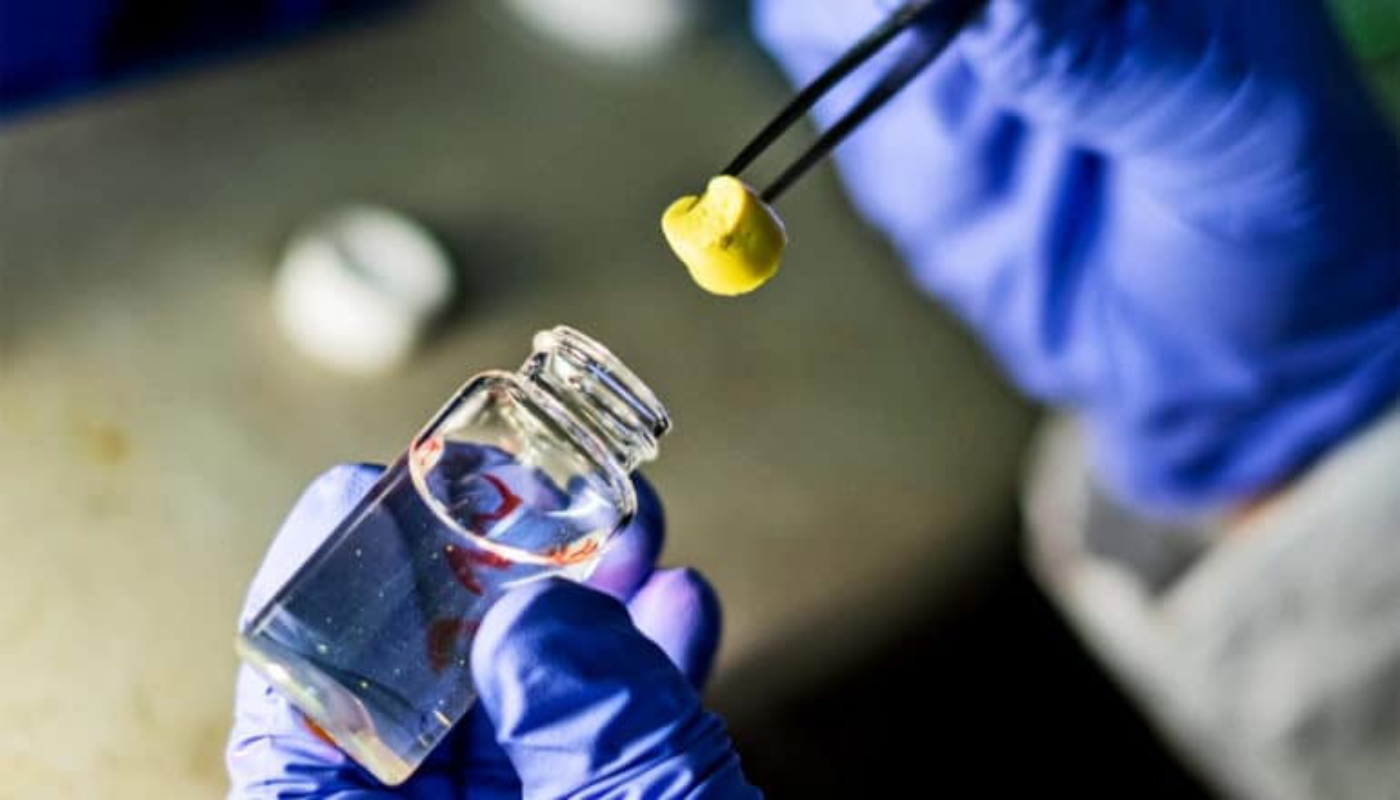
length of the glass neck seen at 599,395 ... 1.8 centimeters.
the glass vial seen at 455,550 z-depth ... 22.3 centimeters.
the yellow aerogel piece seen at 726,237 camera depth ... 20.7 centimeters.
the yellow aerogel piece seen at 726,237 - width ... 1.3 centimeters.
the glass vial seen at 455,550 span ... 5.2 centimeters.
